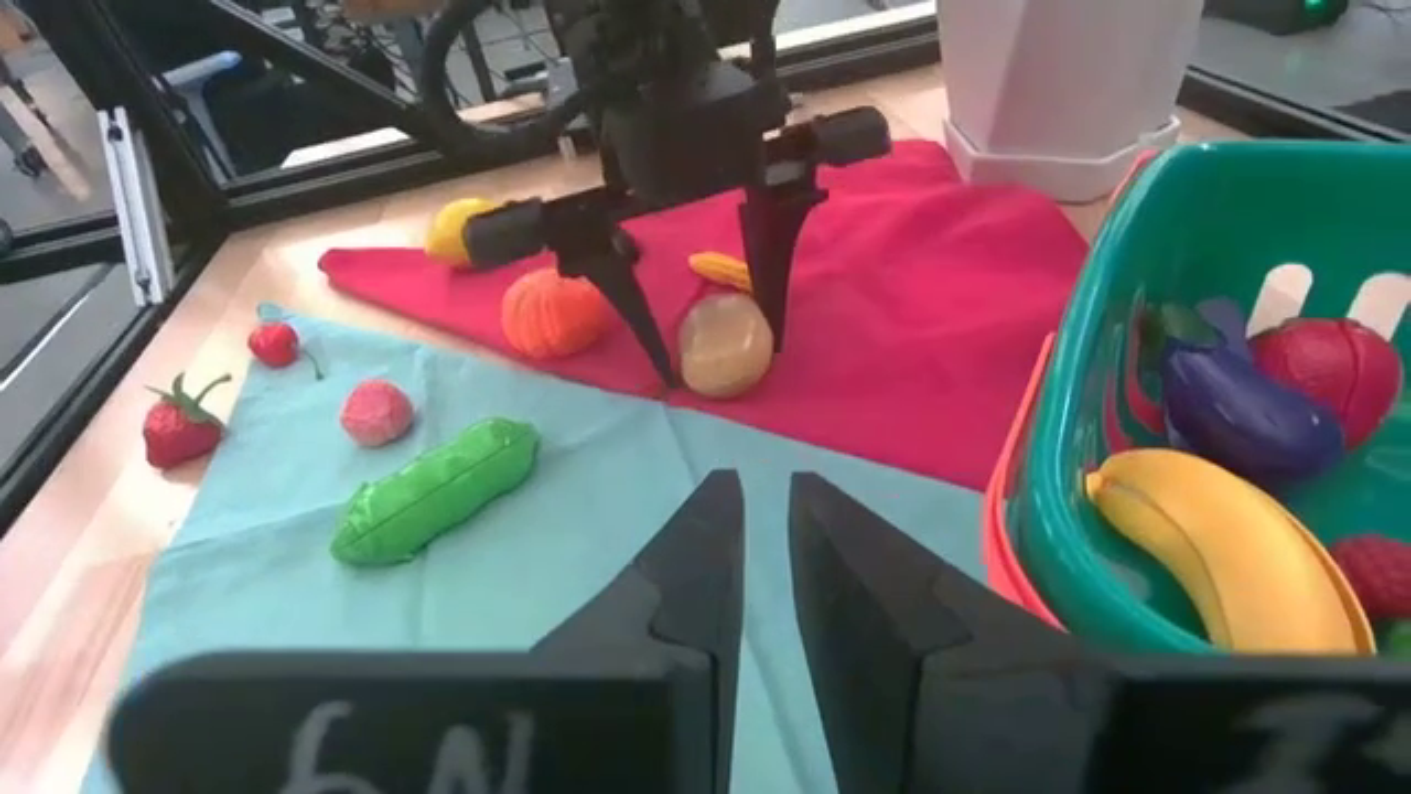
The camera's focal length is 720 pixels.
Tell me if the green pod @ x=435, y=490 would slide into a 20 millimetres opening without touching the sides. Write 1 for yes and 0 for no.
0
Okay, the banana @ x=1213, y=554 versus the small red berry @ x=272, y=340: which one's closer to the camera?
the banana
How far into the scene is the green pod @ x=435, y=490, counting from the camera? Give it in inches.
~11.2 inches
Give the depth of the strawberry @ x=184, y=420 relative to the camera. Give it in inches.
~14.0 inches
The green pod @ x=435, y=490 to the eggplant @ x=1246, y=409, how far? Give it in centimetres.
~28.8 centimetres
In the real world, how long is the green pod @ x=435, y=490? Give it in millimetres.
~92 millimetres
